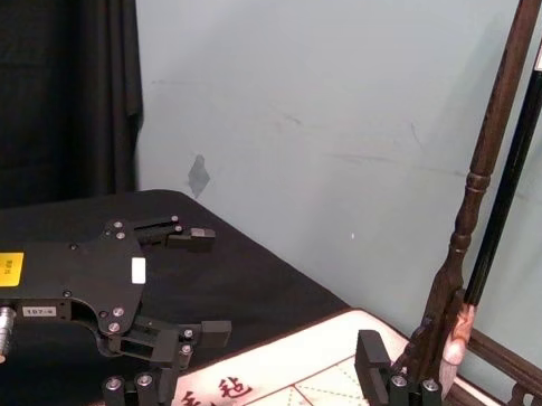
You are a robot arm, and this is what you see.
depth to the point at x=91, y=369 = 36.2 cm
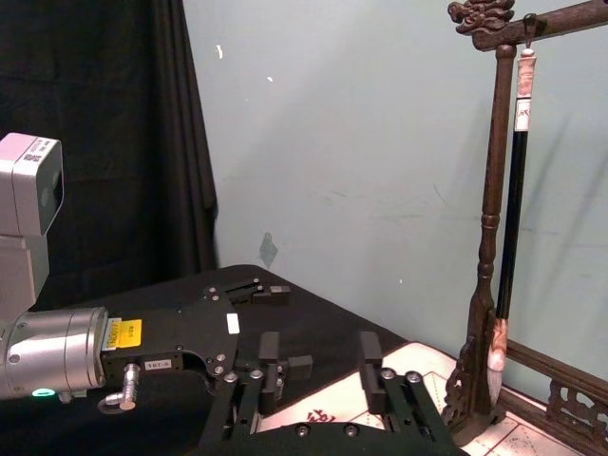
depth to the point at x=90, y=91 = 77.2 cm
